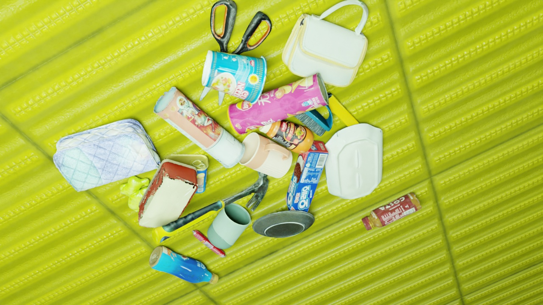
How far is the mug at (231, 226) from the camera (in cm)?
105.9
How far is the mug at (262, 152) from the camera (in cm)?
92.2
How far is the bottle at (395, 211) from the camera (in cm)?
117.5
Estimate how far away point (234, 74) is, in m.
0.723
